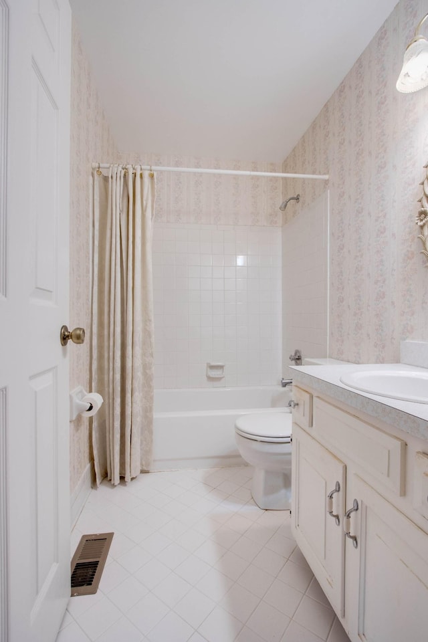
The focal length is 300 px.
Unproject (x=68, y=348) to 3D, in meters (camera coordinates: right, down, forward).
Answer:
(-0.46, 0.09, 0.97)

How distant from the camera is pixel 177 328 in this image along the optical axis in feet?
8.81

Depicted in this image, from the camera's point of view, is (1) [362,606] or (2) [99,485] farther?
(2) [99,485]

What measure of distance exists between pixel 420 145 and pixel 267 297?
1.73m

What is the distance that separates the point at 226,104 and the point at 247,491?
7.95 feet

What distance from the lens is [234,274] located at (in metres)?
2.78

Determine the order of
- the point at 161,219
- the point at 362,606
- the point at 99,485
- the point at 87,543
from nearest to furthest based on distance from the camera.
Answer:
the point at 362,606
the point at 87,543
the point at 99,485
the point at 161,219

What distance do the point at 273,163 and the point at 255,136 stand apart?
505 millimetres

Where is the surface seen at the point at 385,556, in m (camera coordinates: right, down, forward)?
(0.38, 0.51, 0.67)

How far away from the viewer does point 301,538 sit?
112cm

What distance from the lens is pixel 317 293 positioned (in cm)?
214

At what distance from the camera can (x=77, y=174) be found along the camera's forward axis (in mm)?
1552

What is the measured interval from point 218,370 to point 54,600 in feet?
6.43

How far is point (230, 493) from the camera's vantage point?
5.69ft

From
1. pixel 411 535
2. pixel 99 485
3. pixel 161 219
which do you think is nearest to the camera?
pixel 411 535

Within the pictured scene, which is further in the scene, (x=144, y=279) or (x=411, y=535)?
(x=144, y=279)

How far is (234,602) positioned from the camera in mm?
1057

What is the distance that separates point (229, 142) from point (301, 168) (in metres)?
0.62

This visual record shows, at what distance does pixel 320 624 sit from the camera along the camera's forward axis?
38.4 inches

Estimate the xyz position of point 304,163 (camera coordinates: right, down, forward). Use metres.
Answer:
(0.69, -1.20, 2.32)

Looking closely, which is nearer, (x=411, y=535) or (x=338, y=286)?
(x=411, y=535)

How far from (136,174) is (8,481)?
5.92ft

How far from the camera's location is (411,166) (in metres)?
1.26
